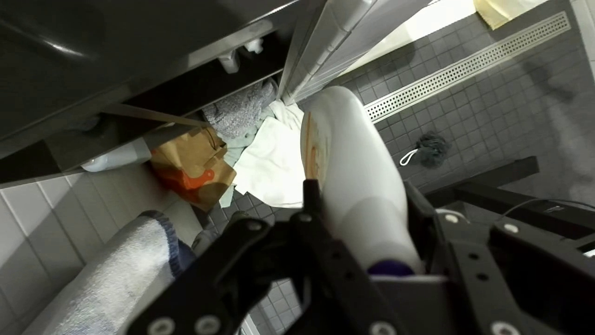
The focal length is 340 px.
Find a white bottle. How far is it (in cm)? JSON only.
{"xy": [356, 157], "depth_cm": 15.2}
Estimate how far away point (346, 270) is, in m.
0.091
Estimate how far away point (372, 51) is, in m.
1.233
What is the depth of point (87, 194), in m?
0.659
